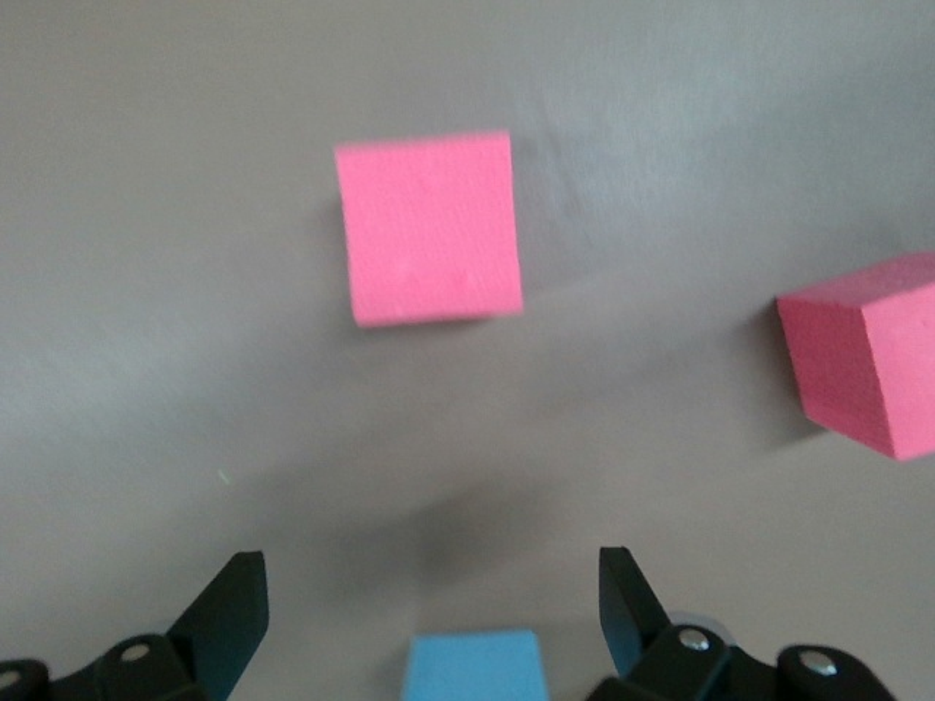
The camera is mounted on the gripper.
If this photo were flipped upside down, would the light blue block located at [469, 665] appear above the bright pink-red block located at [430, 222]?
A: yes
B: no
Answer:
A
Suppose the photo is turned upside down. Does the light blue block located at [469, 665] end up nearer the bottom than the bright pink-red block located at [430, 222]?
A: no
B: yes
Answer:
A
